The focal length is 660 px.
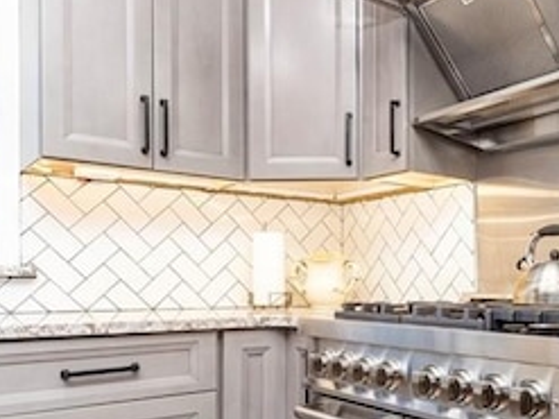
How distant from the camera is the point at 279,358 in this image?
2.16 meters

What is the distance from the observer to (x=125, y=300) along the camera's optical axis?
2.59 m

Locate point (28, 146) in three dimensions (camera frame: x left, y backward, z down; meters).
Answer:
(0.74, -2.34, -0.17)

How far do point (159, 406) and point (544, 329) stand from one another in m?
1.18

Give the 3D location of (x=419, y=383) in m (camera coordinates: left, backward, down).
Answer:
(-0.34, -1.51, 0.42)

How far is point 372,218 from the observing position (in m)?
2.84

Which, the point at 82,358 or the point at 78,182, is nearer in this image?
the point at 82,358

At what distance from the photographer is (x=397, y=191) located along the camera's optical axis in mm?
2669

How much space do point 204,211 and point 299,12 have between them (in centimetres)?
84

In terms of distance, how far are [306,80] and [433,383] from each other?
1.34m

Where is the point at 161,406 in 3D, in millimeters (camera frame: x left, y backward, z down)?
(329, -1976, 580)

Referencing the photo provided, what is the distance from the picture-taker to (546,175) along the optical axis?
6.86 feet

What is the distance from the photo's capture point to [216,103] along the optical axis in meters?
2.47

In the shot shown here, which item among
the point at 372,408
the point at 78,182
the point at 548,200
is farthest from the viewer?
the point at 78,182

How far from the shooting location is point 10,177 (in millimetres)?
2485

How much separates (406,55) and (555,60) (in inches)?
20.5

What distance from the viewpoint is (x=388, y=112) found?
7.61ft

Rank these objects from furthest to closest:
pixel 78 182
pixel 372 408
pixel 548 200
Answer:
pixel 78 182, pixel 548 200, pixel 372 408

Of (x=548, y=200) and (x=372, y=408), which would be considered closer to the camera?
(x=372, y=408)

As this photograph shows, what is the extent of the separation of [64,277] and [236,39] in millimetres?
1026

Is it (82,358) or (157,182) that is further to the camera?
(157,182)

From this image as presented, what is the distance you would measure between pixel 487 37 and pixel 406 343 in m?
1.14

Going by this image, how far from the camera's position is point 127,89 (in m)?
2.33
